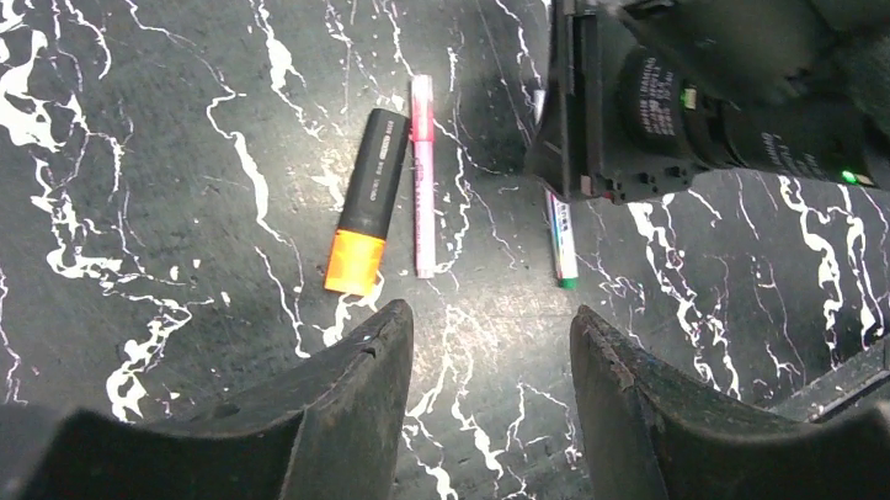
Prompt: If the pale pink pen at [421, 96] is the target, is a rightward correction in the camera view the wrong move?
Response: yes

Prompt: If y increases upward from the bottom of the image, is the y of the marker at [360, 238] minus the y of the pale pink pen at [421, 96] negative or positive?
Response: negative

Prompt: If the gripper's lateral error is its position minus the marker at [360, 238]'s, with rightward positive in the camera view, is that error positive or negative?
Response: positive

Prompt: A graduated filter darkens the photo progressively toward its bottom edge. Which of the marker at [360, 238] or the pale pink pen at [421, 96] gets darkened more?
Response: the marker

